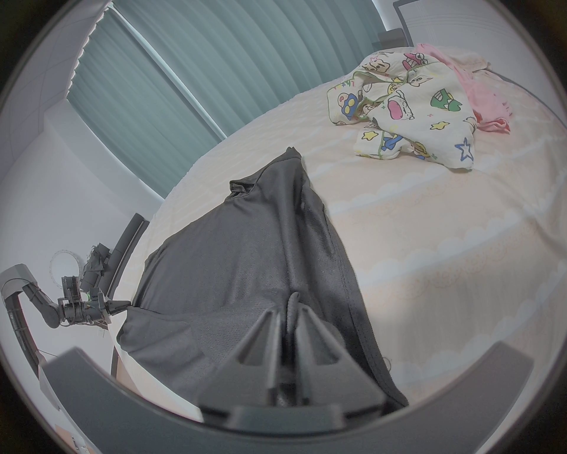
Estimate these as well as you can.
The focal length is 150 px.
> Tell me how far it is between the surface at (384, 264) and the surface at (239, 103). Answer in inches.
64.4in
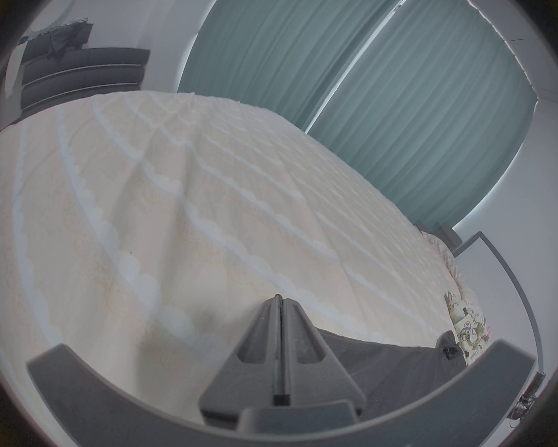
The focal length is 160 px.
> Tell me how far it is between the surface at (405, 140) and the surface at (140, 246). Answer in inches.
63.5in
